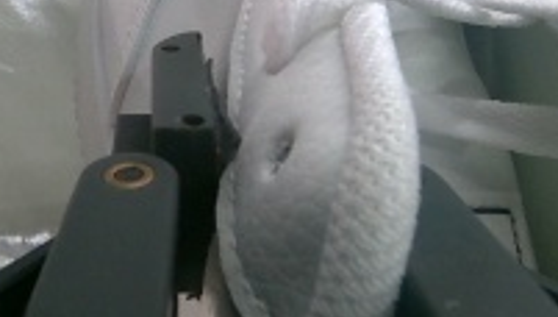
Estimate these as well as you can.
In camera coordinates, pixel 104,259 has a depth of 62 millimetres.
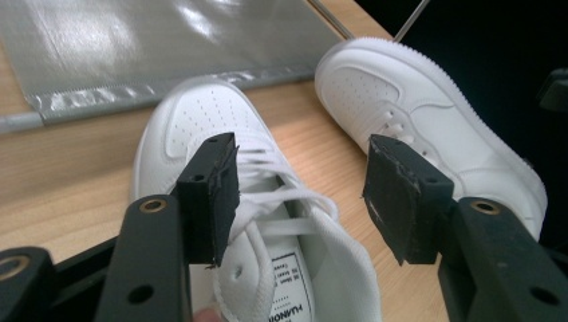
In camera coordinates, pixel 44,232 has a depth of 171 millimetres.
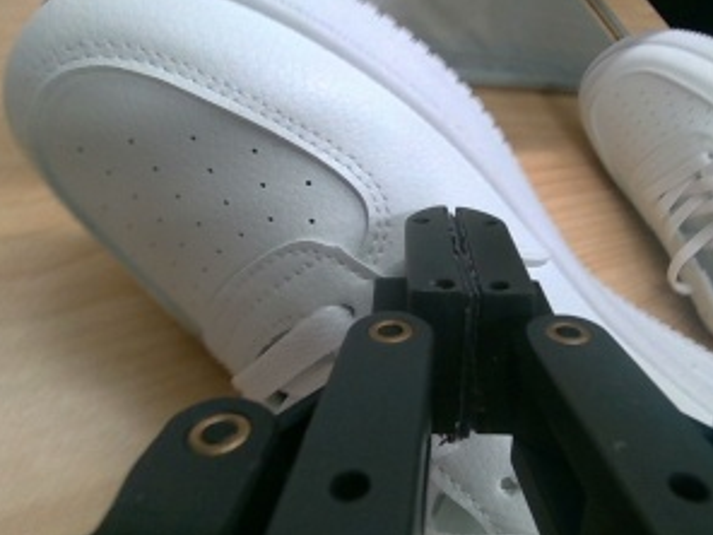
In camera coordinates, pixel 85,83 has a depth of 110 millimetres.
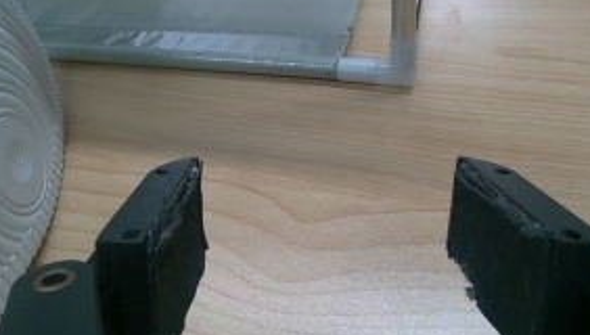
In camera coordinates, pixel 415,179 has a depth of 182 millimetres.
